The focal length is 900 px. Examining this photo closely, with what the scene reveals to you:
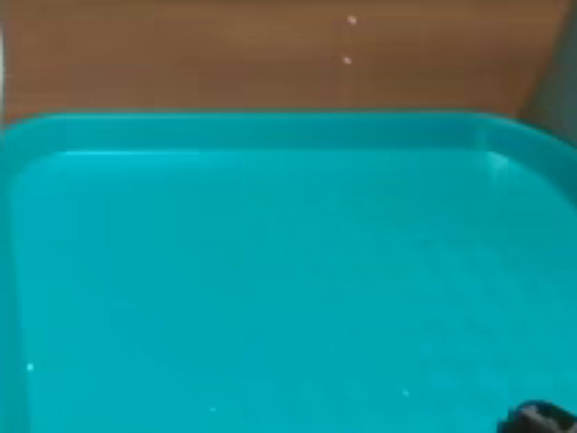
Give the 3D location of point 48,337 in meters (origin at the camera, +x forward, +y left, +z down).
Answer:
(0.333, 0.090, 0.046)

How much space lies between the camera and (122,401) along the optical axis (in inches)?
12.47

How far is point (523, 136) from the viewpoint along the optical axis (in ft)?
1.66

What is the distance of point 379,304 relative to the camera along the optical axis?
0.39 metres

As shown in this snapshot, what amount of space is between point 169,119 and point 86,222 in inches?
3.22

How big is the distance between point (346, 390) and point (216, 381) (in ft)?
0.15

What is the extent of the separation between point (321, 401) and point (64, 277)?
110 millimetres

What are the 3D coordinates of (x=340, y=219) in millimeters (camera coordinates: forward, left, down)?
(432, -22, 1)

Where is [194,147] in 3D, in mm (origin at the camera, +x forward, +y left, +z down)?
(455, 48, -35)

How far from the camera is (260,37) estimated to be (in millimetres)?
591

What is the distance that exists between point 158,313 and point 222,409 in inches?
2.02

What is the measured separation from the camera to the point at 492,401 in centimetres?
35.8

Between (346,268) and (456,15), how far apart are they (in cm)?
33.3

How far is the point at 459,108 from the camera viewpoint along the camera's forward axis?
55.7 cm

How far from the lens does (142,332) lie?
1.137 feet

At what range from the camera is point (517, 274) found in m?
0.43

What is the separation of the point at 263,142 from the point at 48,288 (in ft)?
0.51

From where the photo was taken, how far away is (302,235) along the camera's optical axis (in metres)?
0.42
